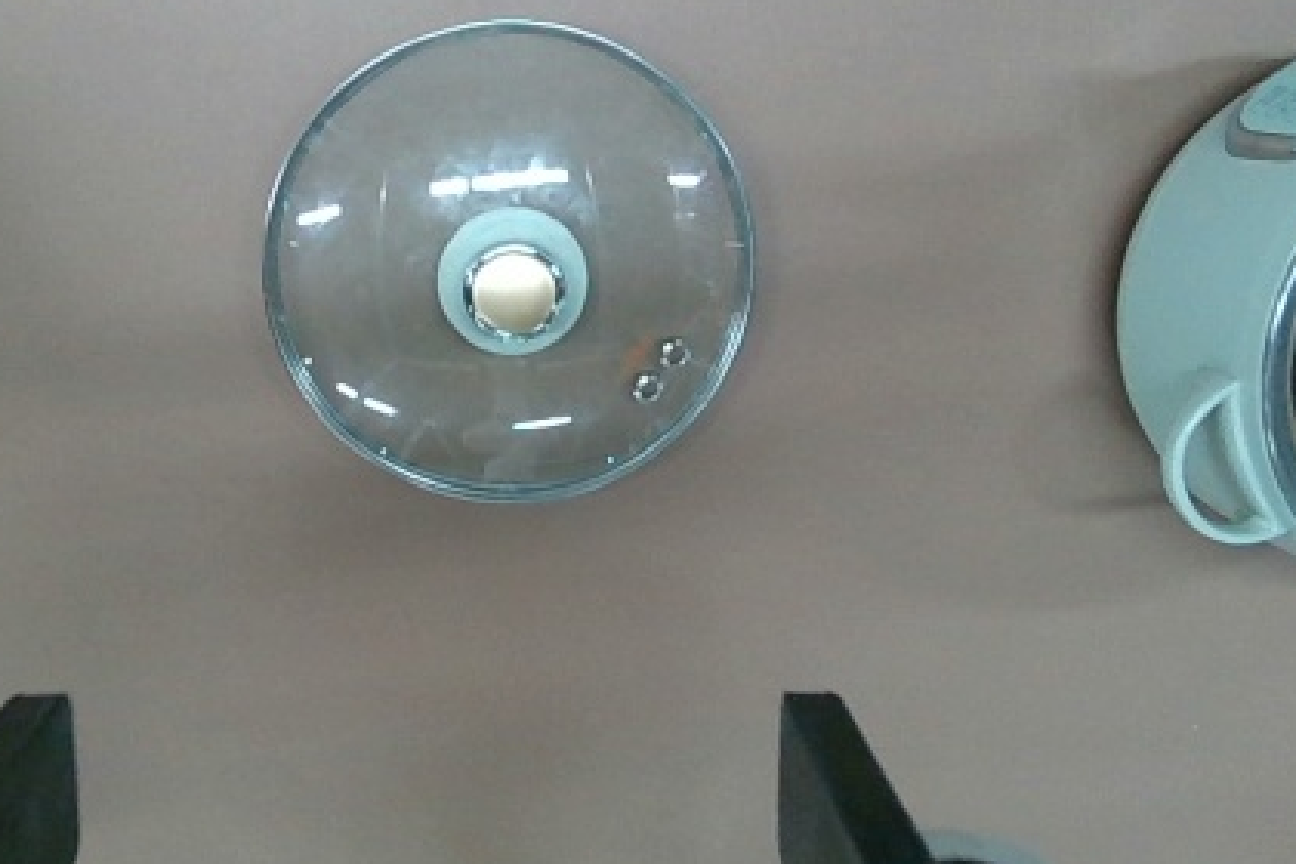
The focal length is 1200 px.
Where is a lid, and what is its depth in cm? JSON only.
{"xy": [507, 270], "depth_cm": 53.1}
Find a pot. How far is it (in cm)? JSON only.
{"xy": [1223, 322], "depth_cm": 48.9}
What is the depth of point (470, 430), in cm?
60.4
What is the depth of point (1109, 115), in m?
0.578
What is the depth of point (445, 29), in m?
0.567
